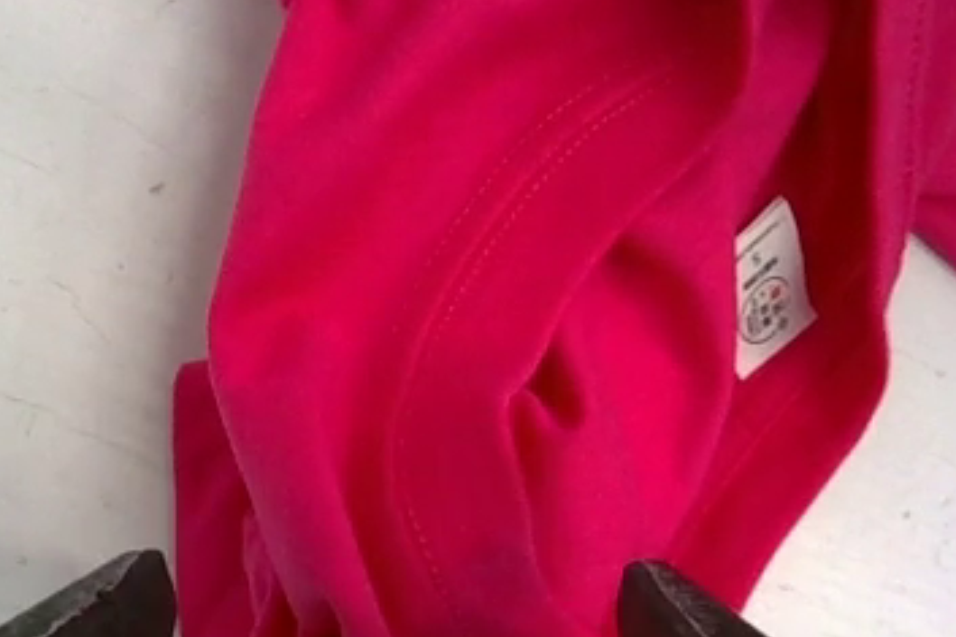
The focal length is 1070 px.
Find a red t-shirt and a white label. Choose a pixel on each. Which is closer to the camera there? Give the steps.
Red t-shirt: pixel (597, 28), depth: about 18.1 cm
White label: pixel (778, 313), depth: about 23.1 cm
Compare the depths: 18.1 < 23.1
Closer: red t-shirt
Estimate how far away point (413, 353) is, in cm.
16.9
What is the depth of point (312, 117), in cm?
17.4
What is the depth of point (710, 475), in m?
0.22
